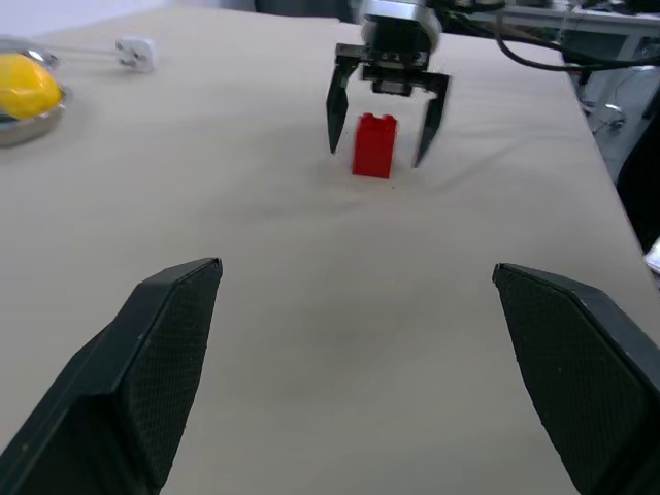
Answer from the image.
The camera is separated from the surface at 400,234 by 28cm.
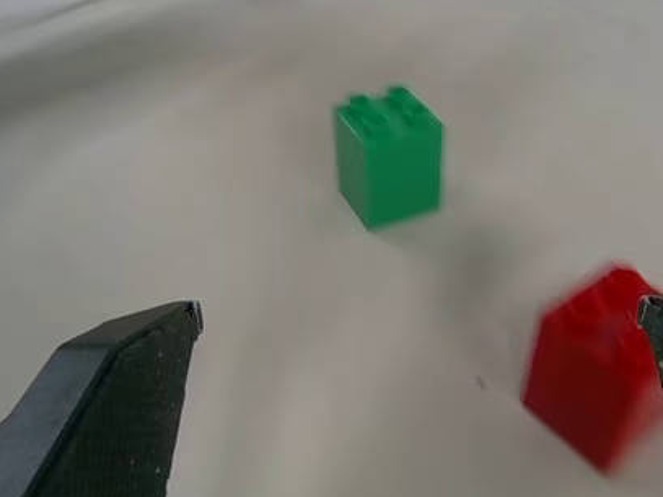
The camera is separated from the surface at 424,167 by 24cm.
